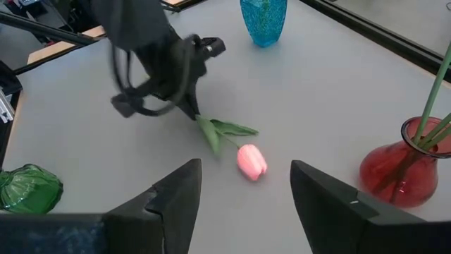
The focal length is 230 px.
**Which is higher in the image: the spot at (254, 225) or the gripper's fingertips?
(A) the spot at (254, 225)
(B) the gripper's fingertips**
(B)

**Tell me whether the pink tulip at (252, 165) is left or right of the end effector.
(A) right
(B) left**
(A)

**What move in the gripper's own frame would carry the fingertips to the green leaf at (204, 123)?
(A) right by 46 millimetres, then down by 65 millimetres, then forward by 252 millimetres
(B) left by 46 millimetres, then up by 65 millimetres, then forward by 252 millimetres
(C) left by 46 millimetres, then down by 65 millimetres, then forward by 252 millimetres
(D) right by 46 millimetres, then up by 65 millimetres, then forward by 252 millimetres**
(C)

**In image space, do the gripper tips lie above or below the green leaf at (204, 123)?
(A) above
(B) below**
(B)

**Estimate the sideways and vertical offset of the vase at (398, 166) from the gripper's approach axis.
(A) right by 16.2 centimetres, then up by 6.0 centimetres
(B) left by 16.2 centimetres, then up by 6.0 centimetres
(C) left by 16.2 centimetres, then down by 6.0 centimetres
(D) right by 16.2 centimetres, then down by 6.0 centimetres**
(D)

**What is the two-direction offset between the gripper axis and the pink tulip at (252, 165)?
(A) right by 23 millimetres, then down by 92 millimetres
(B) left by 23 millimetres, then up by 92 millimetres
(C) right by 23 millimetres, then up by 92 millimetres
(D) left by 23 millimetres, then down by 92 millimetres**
(A)

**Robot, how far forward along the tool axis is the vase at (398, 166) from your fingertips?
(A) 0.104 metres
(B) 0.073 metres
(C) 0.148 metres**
(A)

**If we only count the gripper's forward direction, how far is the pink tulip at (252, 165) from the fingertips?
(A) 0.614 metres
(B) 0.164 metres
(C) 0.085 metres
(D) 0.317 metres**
(B)

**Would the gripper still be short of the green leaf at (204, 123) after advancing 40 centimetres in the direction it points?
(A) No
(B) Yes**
(A)

